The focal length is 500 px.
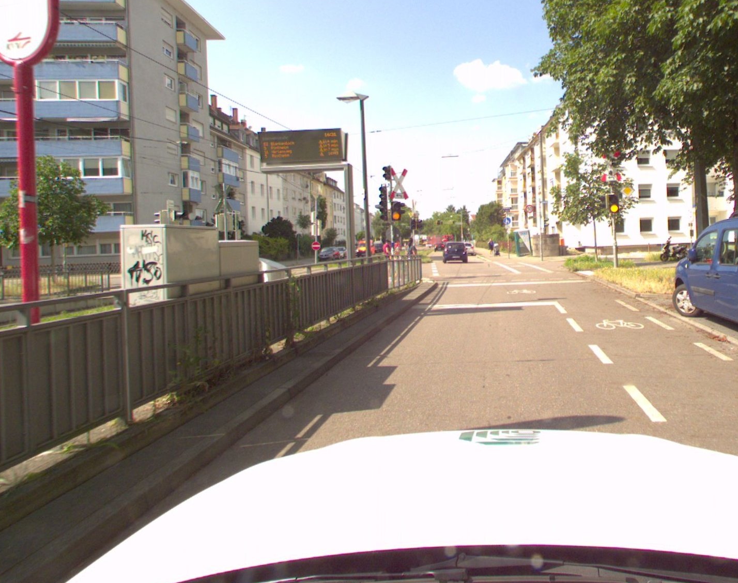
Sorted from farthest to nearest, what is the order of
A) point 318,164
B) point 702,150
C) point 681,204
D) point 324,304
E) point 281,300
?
point 681,204 > point 702,150 > point 318,164 > point 324,304 > point 281,300

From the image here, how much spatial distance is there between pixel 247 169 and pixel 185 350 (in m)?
64.4

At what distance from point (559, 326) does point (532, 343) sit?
145cm

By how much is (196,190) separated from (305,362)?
152 ft

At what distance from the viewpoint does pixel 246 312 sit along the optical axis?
5764 millimetres

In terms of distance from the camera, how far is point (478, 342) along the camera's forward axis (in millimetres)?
7221

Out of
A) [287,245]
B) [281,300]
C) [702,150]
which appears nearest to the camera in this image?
[281,300]

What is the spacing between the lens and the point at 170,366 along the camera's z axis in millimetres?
4632

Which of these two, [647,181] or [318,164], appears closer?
[318,164]

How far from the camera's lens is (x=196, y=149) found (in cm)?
5092

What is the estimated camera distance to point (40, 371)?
11.6 feet

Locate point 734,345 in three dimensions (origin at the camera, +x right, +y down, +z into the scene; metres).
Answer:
(4.89, 0.78, 5.93)

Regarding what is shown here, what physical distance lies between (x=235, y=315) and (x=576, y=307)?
285 inches

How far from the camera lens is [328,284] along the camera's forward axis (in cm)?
831

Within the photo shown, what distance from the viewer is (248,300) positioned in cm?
556

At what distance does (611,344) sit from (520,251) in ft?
116

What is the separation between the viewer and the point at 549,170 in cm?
5536

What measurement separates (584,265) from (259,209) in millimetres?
54901

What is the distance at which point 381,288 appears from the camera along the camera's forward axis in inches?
459

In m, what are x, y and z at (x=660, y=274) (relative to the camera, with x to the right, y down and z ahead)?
(9.03, -0.44, 14.07)

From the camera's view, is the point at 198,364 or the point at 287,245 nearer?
the point at 198,364

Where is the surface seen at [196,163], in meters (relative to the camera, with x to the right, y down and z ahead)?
(-14.81, -11.50, 49.20)

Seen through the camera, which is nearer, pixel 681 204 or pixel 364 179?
pixel 364 179
